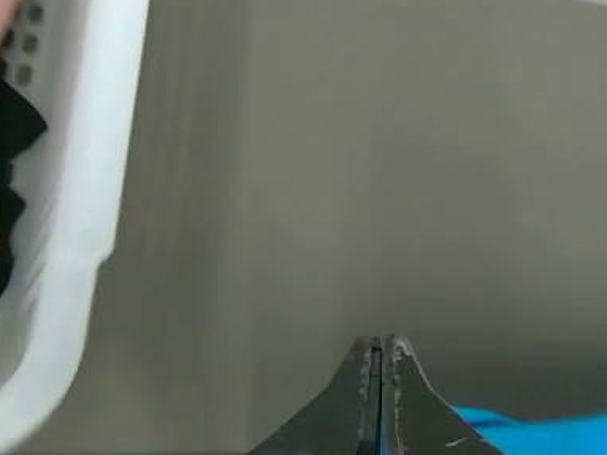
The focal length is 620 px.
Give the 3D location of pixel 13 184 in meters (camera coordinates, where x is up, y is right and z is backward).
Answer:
(0.017, -0.122, -0.279)

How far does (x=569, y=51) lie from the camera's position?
15.41 inches

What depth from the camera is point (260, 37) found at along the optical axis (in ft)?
1.12

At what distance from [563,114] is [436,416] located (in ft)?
1.10

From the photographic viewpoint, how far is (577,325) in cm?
33.9

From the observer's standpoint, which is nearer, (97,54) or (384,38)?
(97,54)

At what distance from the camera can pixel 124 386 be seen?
280mm

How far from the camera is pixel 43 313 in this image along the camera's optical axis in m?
0.18

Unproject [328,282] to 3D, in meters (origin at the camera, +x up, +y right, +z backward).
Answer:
(-0.028, 0.013, -0.313)

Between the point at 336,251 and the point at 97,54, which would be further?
the point at 336,251

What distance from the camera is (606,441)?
8.53 inches

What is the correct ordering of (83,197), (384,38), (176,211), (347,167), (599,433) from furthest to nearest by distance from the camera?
(384,38) > (347,167) > (176,211) > (599,433) > (83,197)

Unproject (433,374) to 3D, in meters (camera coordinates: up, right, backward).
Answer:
(-0.077, 0.067, -0.312)

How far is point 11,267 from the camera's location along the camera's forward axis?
268 mm

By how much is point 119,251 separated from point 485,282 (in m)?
0.19

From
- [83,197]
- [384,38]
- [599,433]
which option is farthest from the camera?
[384,38]

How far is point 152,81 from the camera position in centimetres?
32.2

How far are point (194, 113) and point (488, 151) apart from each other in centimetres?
16.6

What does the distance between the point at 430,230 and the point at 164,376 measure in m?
0.16

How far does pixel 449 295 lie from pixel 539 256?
6.5cm

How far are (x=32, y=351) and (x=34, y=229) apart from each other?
0.10 metres

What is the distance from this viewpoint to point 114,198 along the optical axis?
0.20 metres

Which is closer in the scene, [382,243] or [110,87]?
[110,87]
